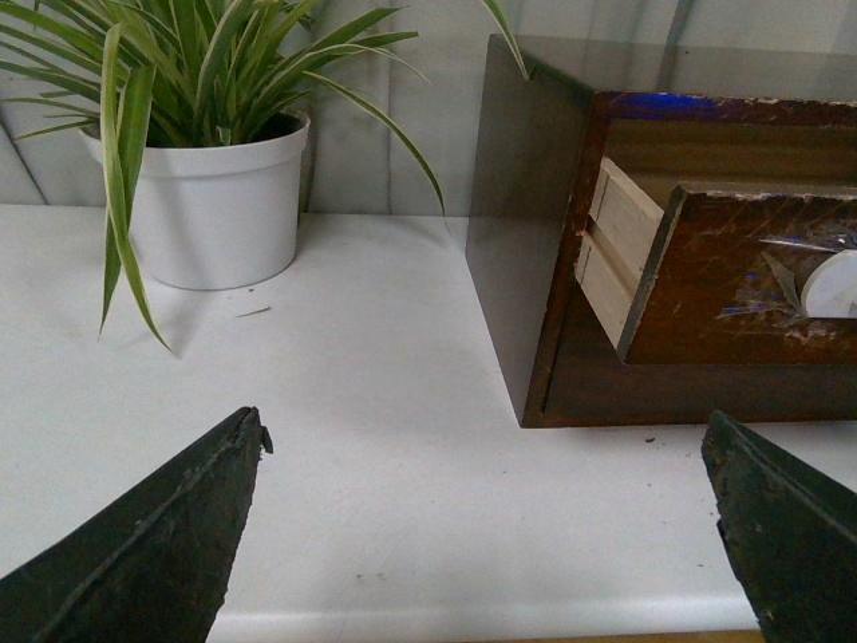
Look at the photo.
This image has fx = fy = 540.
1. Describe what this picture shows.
A leafy green plant in a white pot and a dark wooden box with a partly open drawer sit on a white surface, with two dark gripper fingers in the foreground.
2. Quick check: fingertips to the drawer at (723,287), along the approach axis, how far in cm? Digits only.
11
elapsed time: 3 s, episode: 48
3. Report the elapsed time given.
3 s
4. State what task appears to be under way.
The gripper seems to be opening or closing a drawer.
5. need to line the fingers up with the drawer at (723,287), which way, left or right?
right
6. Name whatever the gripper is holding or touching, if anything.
Nothing.
